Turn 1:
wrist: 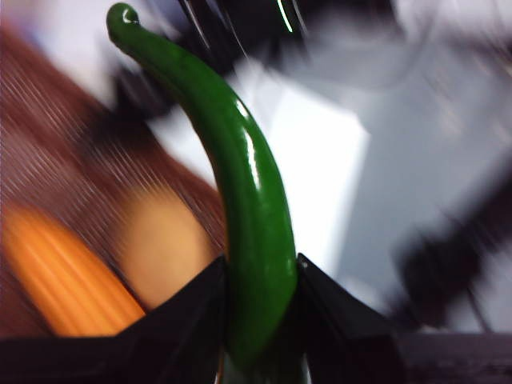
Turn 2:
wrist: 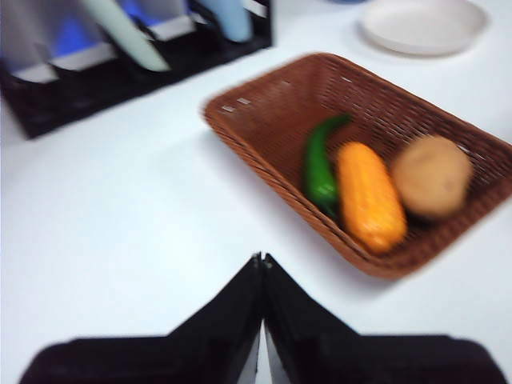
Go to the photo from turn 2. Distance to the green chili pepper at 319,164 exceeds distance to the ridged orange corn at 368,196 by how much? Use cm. The green chili pepper at 319,164 is 5.4 cm farther back.
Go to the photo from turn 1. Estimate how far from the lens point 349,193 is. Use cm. I'd say 54.2 cm.
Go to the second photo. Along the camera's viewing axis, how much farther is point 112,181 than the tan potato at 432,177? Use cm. Around 14.6 cm deeper.
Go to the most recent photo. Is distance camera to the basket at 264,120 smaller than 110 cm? yes
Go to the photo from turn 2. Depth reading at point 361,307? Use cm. Around 30.5 cm.
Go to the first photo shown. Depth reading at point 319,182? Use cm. It's 55.3 cm away.
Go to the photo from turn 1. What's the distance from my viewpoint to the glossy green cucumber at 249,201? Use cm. 11.4 cm from the camera.
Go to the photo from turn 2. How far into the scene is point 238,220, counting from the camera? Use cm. 38.4 cm from the camera.
